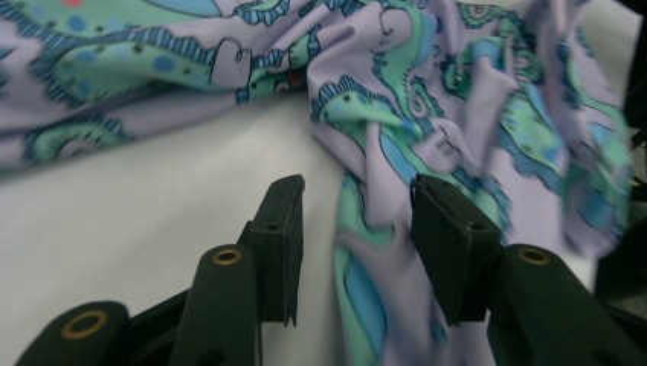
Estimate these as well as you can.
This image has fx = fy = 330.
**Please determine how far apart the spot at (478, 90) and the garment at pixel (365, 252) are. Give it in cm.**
11.2 centimeters.

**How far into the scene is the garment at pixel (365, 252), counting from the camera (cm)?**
10.0 centimeters.

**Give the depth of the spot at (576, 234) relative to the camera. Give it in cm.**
15.2 centimeters.

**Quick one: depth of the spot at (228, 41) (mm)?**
134 millimeters.

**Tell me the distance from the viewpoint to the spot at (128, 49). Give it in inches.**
4.5 inches.

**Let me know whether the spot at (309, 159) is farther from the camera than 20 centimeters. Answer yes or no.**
No.

